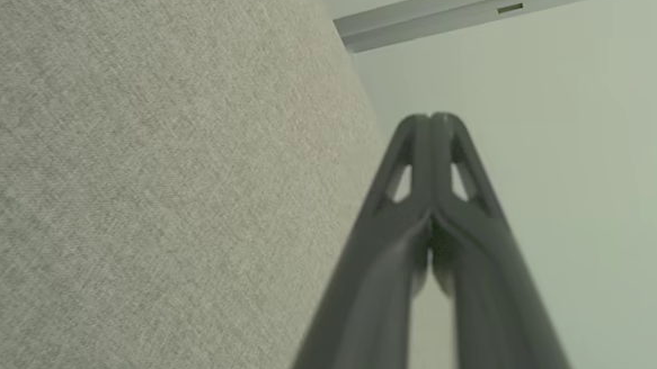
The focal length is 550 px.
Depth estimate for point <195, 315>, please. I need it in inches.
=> It's roughly 9.4 in from the lens.
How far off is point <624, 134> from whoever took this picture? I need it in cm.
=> Close to 77.7 cm.
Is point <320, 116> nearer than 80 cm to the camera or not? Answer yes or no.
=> Yes.
